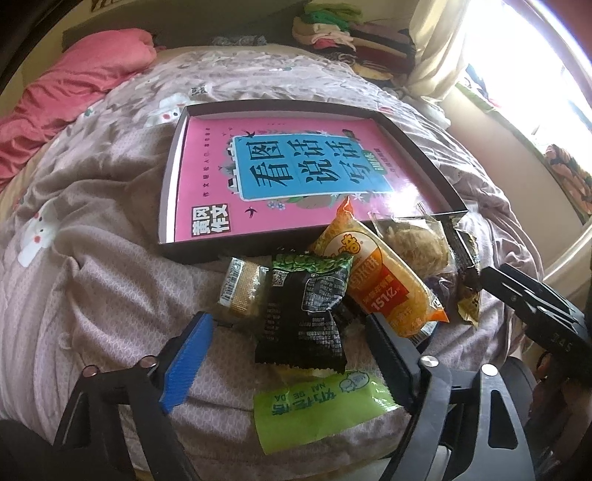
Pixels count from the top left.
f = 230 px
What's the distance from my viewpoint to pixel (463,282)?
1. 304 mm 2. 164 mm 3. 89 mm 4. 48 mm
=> 2
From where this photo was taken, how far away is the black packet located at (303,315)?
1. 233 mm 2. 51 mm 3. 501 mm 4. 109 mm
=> 4
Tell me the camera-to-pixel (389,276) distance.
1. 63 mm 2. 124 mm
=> 2
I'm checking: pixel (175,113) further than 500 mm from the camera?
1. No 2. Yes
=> 1
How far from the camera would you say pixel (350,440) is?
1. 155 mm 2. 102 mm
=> 2
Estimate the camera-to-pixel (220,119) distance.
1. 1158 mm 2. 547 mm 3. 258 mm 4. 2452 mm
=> 3
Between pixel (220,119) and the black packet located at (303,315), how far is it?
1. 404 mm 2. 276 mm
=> 2
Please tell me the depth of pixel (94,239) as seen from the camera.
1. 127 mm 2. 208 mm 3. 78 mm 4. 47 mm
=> 1
